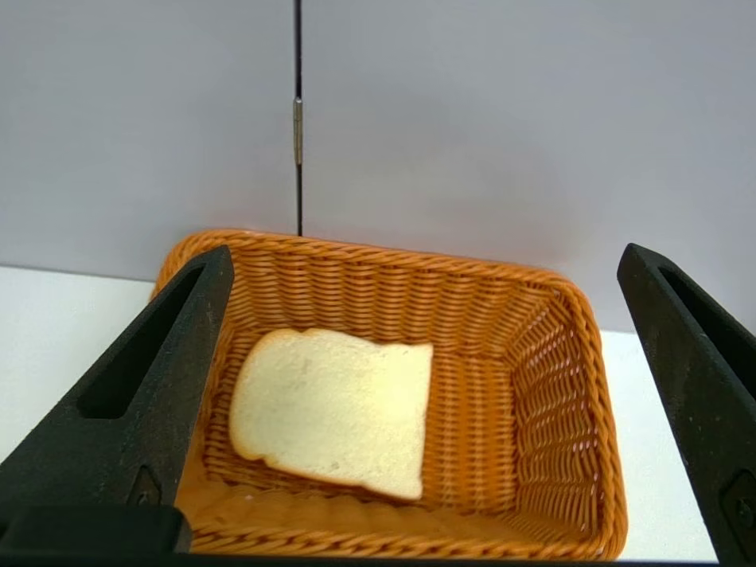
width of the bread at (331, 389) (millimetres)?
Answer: 133 mm
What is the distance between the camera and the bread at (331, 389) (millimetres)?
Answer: 364 mm
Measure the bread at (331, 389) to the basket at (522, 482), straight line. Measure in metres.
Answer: 0.150 m
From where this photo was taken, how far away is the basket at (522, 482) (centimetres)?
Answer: 36.4 cm
